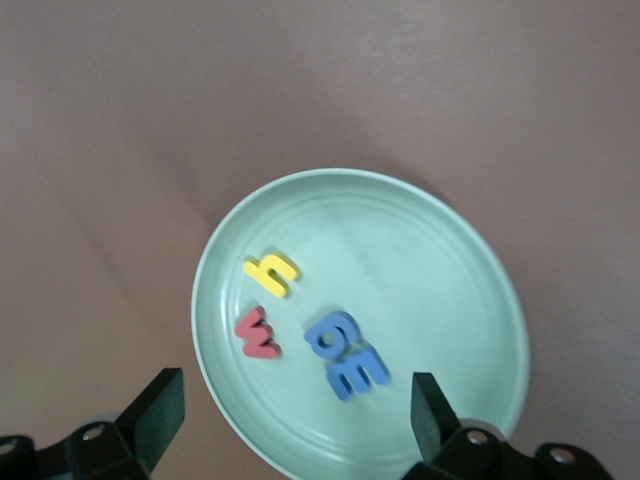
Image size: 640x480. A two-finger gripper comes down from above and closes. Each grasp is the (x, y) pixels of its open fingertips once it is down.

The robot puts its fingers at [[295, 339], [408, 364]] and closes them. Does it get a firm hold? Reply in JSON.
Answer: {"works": false, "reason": "slips"}

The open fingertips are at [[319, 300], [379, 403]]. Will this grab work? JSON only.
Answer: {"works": true}

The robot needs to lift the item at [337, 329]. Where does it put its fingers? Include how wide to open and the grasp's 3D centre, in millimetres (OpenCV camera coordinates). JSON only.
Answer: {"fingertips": [[297, 306], [396, 407]], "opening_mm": 87, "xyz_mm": [14, 70, 244]}

